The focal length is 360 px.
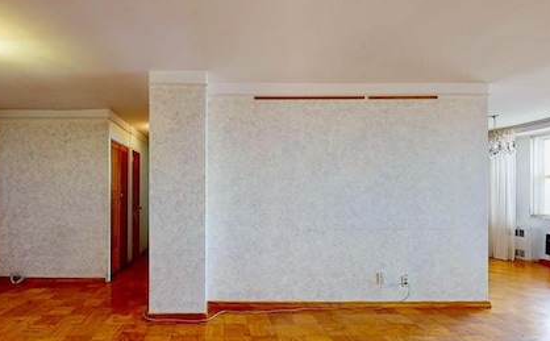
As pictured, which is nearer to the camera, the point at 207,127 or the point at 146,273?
the point at 207,127

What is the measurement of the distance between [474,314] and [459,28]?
295cm

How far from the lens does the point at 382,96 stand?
428 centimetres

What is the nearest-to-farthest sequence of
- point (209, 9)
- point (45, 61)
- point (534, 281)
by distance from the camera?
1. point (209, 9)
2. point (45, 61)
3. point (534, 281)

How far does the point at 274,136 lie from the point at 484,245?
2732mm

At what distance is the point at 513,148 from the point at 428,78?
3.95m

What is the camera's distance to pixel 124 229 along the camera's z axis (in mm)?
6189

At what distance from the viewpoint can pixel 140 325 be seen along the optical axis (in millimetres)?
3406

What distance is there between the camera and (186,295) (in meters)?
3.60

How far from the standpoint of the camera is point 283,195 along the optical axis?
4.13 metres

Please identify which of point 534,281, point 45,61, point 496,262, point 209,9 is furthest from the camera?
point 496,262

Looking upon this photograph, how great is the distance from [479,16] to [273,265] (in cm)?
297

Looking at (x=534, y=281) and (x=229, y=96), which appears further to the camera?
(x=534, y=281)

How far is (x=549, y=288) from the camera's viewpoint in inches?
196

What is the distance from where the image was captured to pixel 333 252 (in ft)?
13.6

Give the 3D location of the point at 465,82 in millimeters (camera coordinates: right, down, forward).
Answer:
(2137, -981, 4235)

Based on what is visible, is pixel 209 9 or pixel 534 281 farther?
pixel 534 281

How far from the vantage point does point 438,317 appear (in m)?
3.79

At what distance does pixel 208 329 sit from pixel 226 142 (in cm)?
199

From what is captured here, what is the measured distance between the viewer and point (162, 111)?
368 cm

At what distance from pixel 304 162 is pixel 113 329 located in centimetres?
262

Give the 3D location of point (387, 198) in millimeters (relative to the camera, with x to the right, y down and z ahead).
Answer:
(1290, 330, 4210)

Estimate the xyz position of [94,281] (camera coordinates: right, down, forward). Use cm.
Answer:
(-263, 161, 504)
